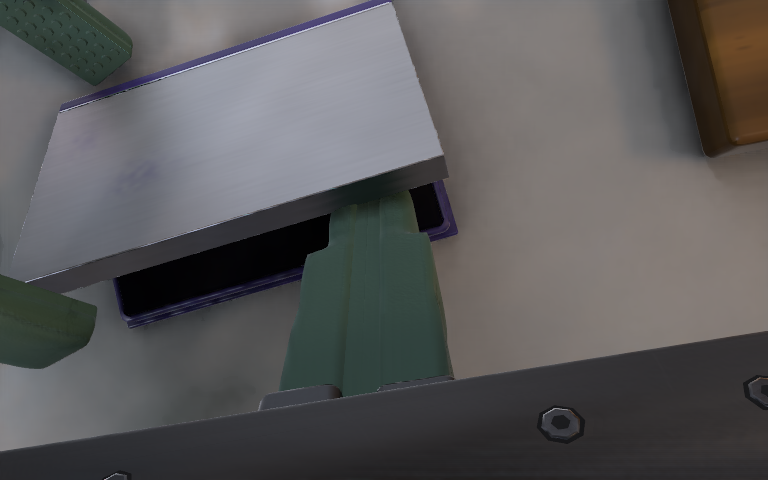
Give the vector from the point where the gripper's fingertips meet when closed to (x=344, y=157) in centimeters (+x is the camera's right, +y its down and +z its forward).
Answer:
(-0.8, -1.4, -1.5)

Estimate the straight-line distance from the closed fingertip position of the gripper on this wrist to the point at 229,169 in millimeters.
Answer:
41

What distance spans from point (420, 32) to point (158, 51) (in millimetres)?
93

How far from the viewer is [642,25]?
178mm

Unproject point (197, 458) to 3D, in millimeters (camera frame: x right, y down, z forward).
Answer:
(-22, 25, 64)

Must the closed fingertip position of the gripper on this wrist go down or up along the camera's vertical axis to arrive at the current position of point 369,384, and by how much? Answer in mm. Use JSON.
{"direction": "down", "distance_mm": 29}

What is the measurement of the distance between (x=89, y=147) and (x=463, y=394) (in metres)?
0.150

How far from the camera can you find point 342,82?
156 millimetres

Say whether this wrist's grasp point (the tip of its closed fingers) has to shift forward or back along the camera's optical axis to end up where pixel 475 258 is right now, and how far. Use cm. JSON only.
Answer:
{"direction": "forward", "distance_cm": 2.6}

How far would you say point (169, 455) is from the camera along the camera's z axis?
2.57 inches

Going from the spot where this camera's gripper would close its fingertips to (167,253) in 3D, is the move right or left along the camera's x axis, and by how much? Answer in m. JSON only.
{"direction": "left", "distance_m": 0.053}

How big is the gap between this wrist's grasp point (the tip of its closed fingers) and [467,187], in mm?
42

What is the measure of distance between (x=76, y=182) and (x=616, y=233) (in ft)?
0.533

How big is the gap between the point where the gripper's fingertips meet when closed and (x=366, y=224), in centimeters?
2.4

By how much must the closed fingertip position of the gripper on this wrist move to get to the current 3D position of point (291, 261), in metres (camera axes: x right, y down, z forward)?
(-0.028, 0.013, 0.023)

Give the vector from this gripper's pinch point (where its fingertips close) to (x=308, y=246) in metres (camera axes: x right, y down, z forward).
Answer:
(-0.022, 0.009, 0.023)

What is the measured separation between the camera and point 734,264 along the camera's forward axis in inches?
6.66

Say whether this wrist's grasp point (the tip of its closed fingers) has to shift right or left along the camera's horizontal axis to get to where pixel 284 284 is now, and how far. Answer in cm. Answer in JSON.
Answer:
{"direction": "left", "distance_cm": 3.1}

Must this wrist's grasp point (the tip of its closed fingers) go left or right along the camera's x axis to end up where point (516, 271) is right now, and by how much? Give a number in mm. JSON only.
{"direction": "right", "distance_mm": 44}

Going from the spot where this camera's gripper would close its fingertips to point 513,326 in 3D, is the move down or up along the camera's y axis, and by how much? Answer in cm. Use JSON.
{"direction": "down", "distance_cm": 3.4}
